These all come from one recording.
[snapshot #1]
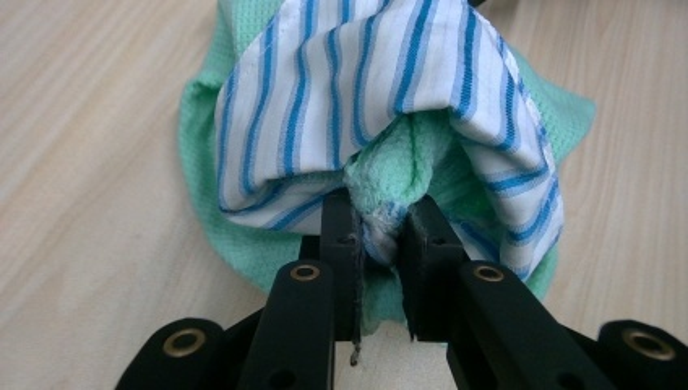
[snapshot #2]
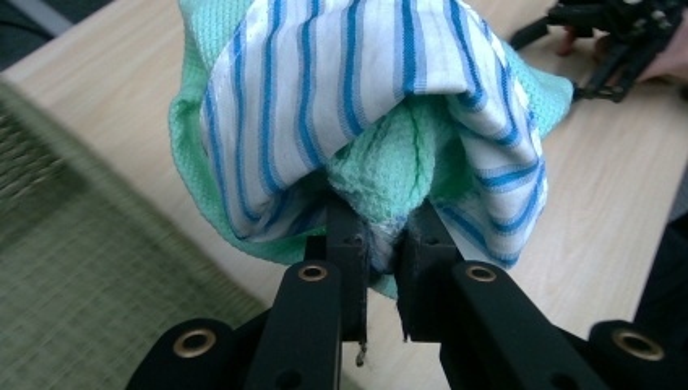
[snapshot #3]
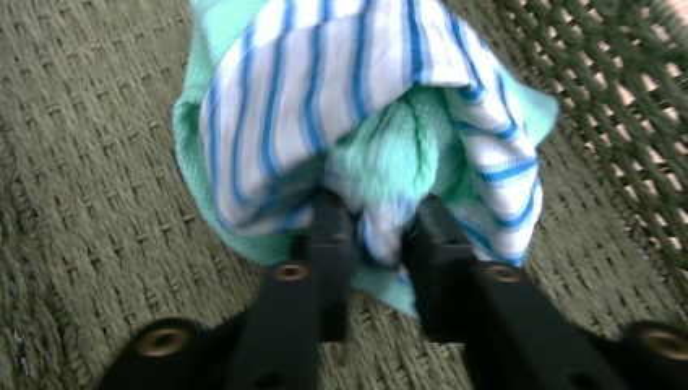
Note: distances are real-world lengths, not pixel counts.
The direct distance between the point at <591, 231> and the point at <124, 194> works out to 0.226 m.
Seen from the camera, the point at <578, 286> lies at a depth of 0.168 m.
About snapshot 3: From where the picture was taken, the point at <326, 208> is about 0.090 m away.
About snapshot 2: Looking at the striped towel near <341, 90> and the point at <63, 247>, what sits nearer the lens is the striped towel near <341, 90>.
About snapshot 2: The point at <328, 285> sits 0.067 m from the camera.
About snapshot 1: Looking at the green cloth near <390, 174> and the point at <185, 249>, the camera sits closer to the green cloth near <390, 174>.
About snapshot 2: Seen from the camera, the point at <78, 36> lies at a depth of 0.367 m.
